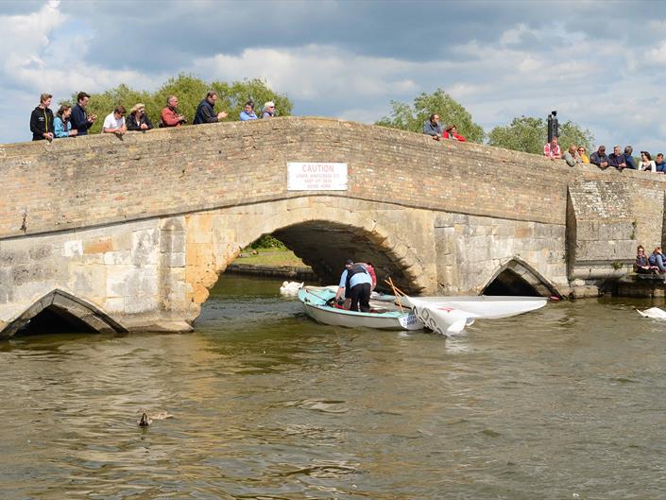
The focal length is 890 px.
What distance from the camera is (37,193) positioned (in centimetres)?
1377

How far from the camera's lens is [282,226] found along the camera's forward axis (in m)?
16.1

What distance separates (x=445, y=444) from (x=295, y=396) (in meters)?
2.59

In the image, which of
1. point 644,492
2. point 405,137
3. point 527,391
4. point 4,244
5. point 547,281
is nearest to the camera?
point 644,492

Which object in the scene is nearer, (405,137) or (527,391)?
(527,391)

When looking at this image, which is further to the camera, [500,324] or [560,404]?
[500,324]

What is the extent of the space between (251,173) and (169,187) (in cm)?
152

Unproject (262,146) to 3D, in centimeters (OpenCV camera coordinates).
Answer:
(-126, -184, 1571)

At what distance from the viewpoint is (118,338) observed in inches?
571

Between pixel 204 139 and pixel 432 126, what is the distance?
5453mm

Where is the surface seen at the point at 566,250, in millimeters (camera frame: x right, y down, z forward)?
(5412, 0, 20677)

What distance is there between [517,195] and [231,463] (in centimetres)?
1283

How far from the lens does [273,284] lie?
90.7 ft

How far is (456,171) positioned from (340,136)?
9.80 ft

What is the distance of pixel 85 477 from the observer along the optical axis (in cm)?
756

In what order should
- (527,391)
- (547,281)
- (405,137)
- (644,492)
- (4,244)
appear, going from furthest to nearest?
1. (547,281)
2. (405,137)
3. (4,244)
4. (527,391)
5. (644,492)

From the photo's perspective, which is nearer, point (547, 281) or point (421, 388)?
point (421, 388)

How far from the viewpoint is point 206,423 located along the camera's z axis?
9423 mm

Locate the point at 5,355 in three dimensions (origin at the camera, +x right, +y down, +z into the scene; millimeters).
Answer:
(-4827, 1558, 12980)

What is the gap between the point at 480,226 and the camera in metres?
18.8

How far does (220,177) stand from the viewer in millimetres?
15327

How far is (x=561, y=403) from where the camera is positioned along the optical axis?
10.7 meters

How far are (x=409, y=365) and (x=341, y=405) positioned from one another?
271cm
